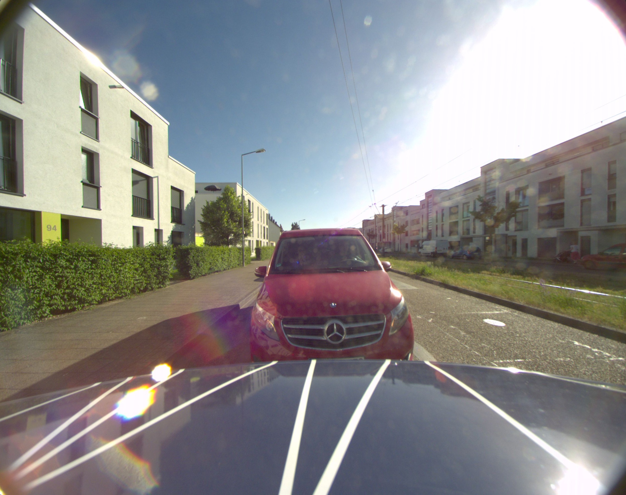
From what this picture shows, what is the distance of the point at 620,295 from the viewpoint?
6824mm

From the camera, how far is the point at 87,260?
5007 millimetres

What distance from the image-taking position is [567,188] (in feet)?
71.6

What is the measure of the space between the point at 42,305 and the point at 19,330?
0.48 meters

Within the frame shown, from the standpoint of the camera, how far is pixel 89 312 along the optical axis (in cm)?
537

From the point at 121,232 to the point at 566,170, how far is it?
36.7m

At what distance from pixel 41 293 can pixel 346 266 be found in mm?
5824

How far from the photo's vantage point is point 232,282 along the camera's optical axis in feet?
32.3

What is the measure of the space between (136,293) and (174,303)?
1561 mm

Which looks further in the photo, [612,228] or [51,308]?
[612,228]

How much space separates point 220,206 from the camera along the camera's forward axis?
16.6 metres

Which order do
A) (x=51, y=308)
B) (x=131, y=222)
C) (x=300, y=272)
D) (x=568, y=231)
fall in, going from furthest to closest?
(x=568, y=231) > (x=131, y=222) > (x=51, y=308) > (x=300, y=272)

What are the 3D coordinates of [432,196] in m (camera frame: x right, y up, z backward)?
(24.41, 11.03, -45.24)

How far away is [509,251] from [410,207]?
3101 cm

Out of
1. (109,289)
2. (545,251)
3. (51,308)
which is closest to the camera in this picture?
(51,308)

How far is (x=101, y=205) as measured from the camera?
9243mm

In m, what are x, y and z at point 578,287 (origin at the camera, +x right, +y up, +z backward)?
(10.18, -1.43, -8.47)

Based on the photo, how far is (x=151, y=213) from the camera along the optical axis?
12174 mm

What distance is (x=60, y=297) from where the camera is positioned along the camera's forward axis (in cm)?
472

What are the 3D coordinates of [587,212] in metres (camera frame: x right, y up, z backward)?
(25.26, 3.49, -20.30)

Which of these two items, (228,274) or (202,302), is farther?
(228,274)

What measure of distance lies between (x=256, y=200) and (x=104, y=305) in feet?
101
